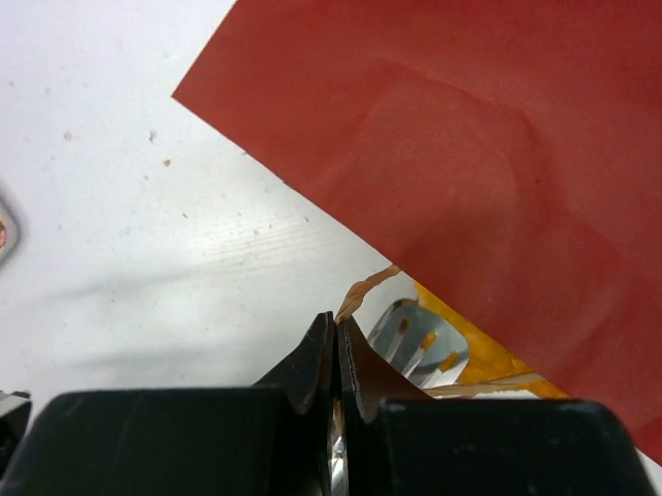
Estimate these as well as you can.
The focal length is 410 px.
Q1. Check whether the distance from the camera to the point at [303, 358] is below 24 centimeters.
A1. yes

Q2. Tell me the distance between the point at [387, 303] and the point at [46, 204]. Report lengths in cm. Round it.
A2. 33 centimeters

Q3. What's the depth to the point at [46, 204] in cm? Round it.
A3. 37 centimeters

Q4. The point at [33, 397] or the point at [387, 303]: which one is farther away from the camera?
A4. the point at [33, 397]

Q5. Can you tell if the point at [21, 336] is closer to the camera than the point at [241, 278]?
A5. no

Q6. Compute the depth of the point at [139, 98] in camera coordinates. Report lengths in cm. Round it.
A6. 34 centimeters

